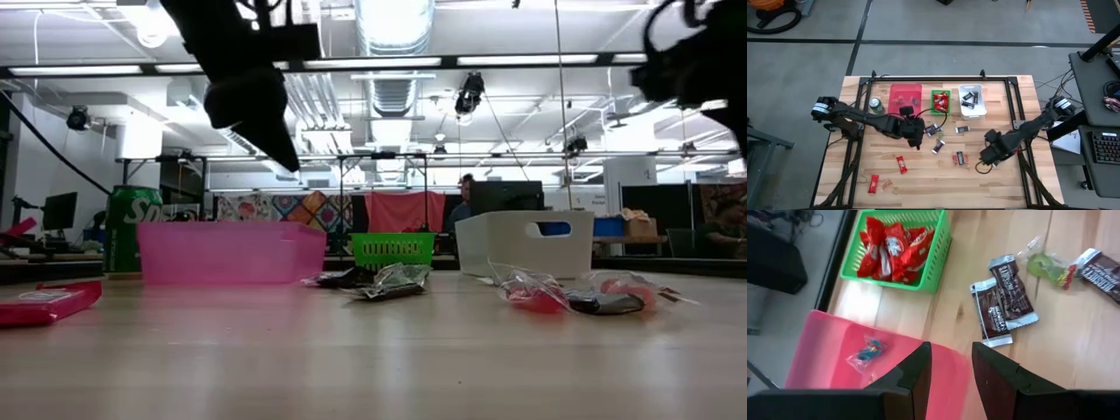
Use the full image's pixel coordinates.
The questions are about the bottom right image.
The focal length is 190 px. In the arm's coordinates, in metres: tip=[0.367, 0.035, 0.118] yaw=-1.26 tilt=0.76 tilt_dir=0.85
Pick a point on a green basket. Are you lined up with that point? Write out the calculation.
Green basket: at (895, 248)
Spot straight below the gripper: (990, 360)
Offset right in the picture ~ -0.110 m
Offset up in the picture ~ 0.153 m
Picture right, in the arm's axes = (cos(yaw), sin(yaw)) = (cos(-1.26), sin(-1.26)) = (0.306, -0.952)
Picture up, in the arm's axes = (-sin(yaw), cos(yaw)) = (0.952, 0.306)
Move = offset right * picture right + offset up * picture up = -0.110 * (0.306, -0.952) + 0.153 * (0.952, 0.306) = (0.112, 0.152) m
New position = tip + move = (0.367, 0.035) + (0.112, 0.152) = (0.479, 0.187) m
Distance to move = sqrt(0.112**2 + 0.152**2) = 0.189 m
Lined up (within 0.02 m)? 0.189 >= 0.02, so no
